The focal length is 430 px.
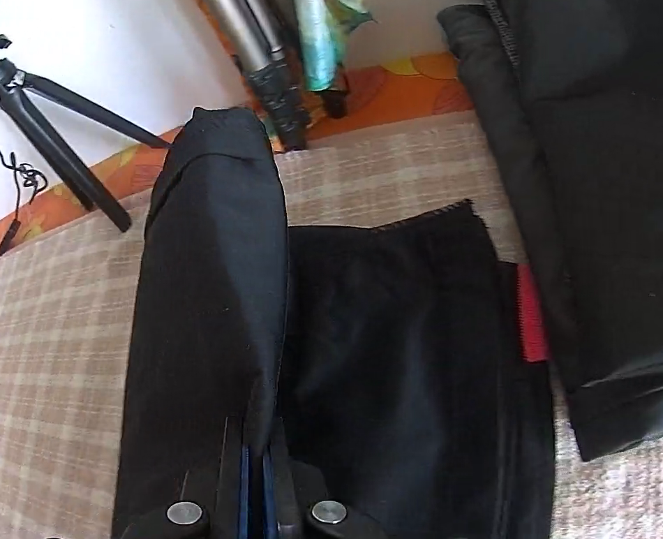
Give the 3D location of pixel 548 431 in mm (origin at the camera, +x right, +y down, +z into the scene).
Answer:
(92, 62, 154)

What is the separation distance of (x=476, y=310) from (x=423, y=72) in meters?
0.205

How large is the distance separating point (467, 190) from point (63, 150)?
11.57 inches

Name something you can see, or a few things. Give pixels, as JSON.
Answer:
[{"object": "black pants", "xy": [220, 264]}]

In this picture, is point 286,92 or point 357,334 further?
point 286,92

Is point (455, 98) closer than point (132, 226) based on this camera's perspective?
Yes

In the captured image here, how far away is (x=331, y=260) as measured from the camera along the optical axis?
22.3 cm

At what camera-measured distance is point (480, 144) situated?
0.246 m

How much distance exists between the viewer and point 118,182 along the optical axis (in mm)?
387

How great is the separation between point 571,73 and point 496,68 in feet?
0.212

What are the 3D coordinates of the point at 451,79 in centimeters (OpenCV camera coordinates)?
(9.3, -13.9, 28.9)

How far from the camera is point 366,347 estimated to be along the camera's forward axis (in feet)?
0.637

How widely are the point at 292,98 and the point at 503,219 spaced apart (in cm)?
14.9

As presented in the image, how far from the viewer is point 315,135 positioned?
0.987 feet

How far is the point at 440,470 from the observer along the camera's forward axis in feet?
0.515

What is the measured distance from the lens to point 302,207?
26.8 cm

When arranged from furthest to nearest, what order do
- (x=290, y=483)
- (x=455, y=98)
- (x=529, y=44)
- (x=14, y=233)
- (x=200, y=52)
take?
(x=14, y=233), (x=200, y=52), (x=455, y=98), (x=529, y=44), (x=290, y=483)

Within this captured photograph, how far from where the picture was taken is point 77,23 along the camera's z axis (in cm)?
27.7
